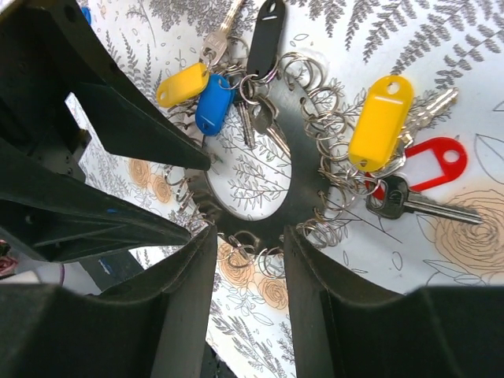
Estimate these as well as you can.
Operator: In a horizontally flipped copy of this image, which side of the silver key at pixel (214, 47) would the dark-headed key at pixel (399, 201) be on, right or left?
(a) right
(b) left
Robot: (b)
Operator: Someone named the side of the dark-headed key at pixel (399, 201) that the silver key at pixel (214, 47) is on and got it right. Which side did they name, right or left?
(a) right
(b) left
Robot: (b)
